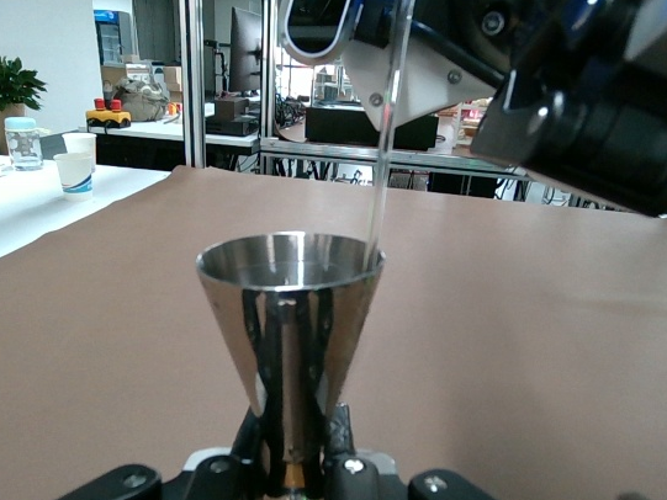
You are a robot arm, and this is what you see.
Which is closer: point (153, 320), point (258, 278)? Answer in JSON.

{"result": "point (258, 278)"}

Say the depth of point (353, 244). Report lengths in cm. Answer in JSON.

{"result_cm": 13.6}

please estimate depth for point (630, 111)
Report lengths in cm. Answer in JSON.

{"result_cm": 14.8}

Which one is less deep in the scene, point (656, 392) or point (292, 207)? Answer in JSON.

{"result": "point (656, 392)"}

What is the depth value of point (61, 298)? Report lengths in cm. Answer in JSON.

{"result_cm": 55.2}

